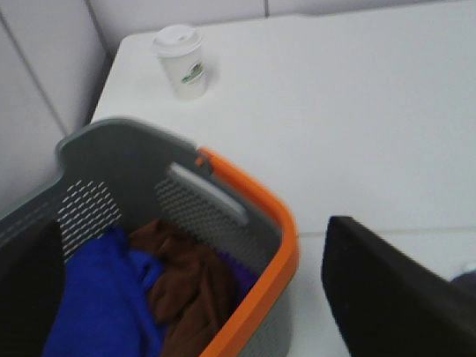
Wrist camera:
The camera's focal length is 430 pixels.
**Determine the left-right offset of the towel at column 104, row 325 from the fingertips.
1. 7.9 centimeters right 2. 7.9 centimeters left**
2

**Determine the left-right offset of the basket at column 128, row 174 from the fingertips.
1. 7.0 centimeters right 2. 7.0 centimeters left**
2

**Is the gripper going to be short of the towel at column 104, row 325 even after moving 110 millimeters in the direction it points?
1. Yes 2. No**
1

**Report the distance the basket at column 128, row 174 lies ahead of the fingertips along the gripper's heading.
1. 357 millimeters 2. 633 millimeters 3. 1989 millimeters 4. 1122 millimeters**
1

